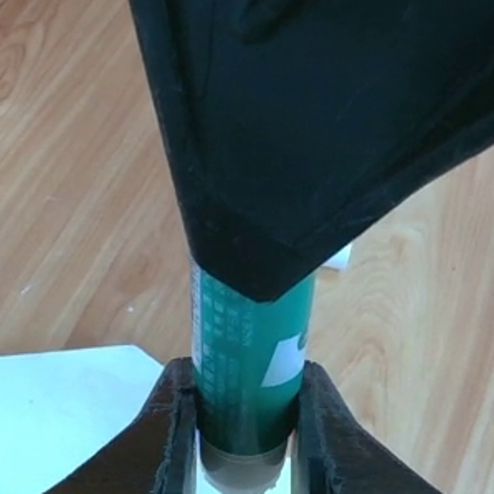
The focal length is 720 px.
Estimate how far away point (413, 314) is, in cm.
28.9
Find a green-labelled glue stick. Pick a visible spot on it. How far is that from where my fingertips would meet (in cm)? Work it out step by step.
Where the fingertips would meet: pixel (249, 376), depth ≈ 14.9 cm
Green-labelled glue stick: pixel (250, 334), depth ≈ 10.3 cm
Ahead = object depth - fingertip depth = 10.3 - 14.9 = -4.6 cm
Right of the fingertips ≈ 0.1 cm
Down from the fingertips ≈ -1.1 cm
Distance = √(ahead² + right² + down²) = √((-4.6)² + 0.1² + (-1.1)²) = 4.7 cm
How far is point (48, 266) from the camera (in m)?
0.28
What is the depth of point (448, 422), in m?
0.27
